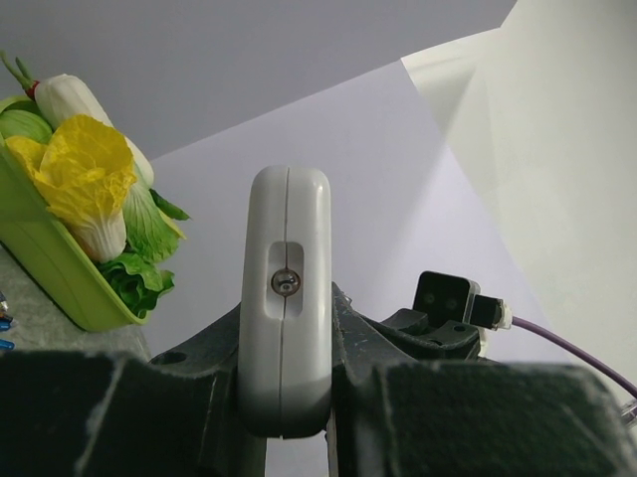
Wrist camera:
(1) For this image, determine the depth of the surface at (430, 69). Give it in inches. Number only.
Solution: 43.8
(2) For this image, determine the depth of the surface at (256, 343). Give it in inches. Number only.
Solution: 2.6
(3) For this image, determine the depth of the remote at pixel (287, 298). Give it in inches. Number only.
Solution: 2.9
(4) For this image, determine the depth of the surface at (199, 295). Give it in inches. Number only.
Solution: 34.3
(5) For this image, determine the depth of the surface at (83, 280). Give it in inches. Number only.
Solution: 20.3
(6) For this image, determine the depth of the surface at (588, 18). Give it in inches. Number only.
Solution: 47.2
